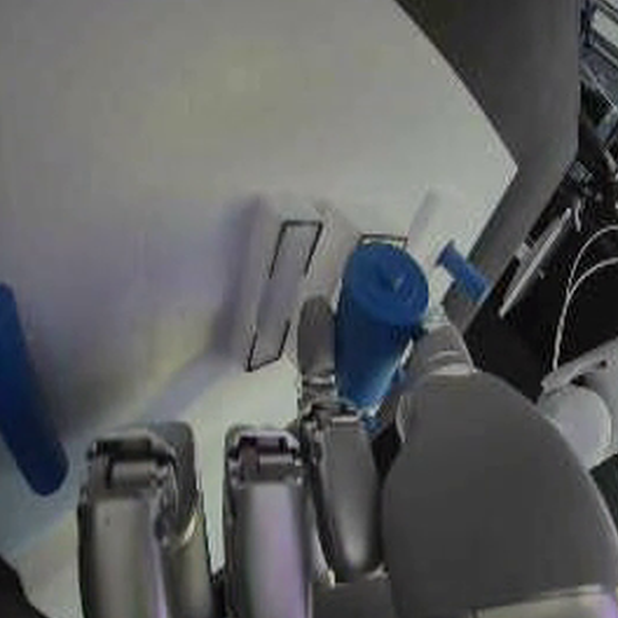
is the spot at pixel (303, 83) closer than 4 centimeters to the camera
nope
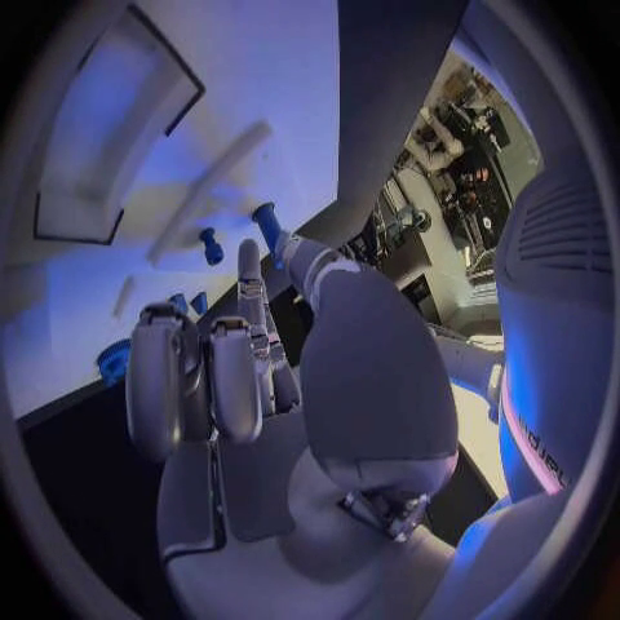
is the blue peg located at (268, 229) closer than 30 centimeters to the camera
yep
